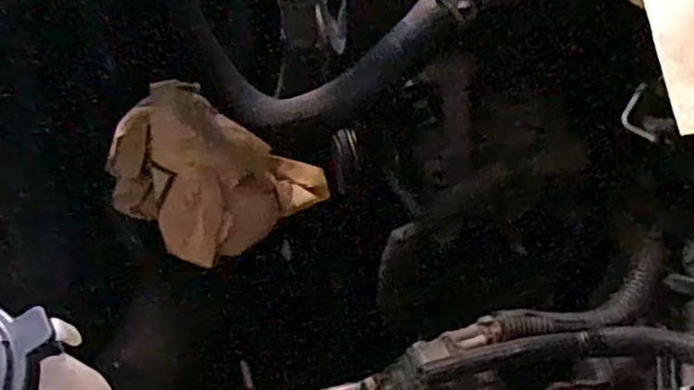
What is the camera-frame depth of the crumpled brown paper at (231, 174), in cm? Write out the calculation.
Opposite edges: (149, 85), (322, 201)
True span parallel to the image plane ~ 10.1 cm
Span in the image = sqrt((322 - 149)**2 + (201 - 85)**2) = 208 px
Focal length ~ 680 px
Distance = focal length * true span / span in the image = 680 * 10.1 / 208 = 33.0 cm
